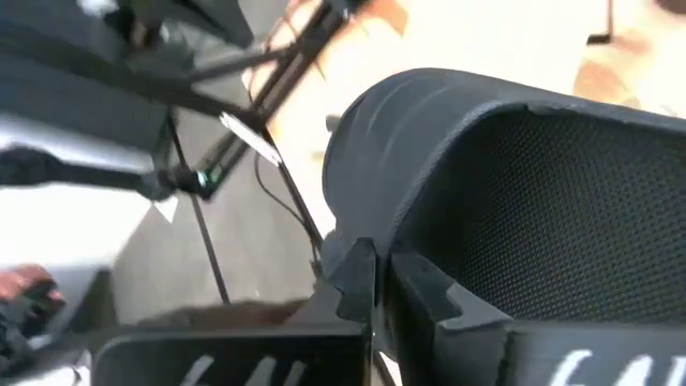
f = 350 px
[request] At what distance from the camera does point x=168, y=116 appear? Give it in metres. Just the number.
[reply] 2.9
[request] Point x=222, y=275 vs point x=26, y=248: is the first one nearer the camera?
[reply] Yes
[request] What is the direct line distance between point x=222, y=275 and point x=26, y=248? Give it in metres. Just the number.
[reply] 1.9
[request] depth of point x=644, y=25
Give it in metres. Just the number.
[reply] 0.4
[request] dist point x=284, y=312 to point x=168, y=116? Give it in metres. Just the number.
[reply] 2.4
